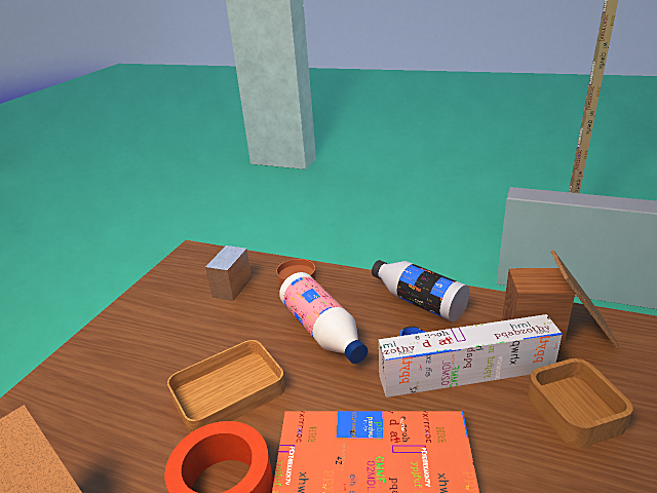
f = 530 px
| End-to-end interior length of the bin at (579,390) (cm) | 8.6 cm |
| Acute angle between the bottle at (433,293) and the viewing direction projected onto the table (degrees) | 45 degrees |
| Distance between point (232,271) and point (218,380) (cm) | 20.5 cm |
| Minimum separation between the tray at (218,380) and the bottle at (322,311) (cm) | 6.8 cm |
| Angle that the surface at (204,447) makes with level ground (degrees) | 90 degrees |
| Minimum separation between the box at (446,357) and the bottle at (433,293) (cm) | 7.3 cm |
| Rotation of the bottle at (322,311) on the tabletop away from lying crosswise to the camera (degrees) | 60 degrees |
